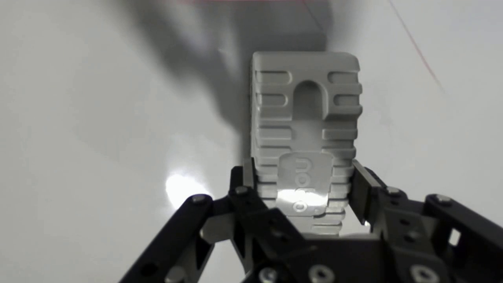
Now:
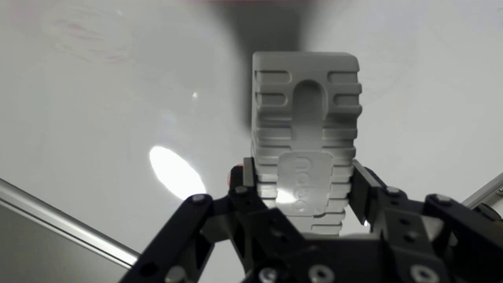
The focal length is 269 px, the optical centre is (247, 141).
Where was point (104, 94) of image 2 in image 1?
out of view
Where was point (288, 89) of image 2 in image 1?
moved
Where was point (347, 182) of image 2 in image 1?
moved
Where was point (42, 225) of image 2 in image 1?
out of view
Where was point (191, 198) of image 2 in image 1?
on the gripper
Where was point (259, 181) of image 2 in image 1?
moved
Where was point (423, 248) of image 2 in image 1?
on the gripper
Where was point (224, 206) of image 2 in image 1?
on the gripper
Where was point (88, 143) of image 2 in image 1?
out of view
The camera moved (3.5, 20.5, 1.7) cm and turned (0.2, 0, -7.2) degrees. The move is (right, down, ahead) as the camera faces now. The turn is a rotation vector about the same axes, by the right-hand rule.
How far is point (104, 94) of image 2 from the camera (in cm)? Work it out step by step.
Same point in image 1: out of view, so can't triangulate
Estimated depth ≈ 22.7 cm
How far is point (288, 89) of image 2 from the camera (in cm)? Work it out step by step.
Same point in image 1: it moved, so can't triangulate
Estimated depth ≈ 13.6 cm
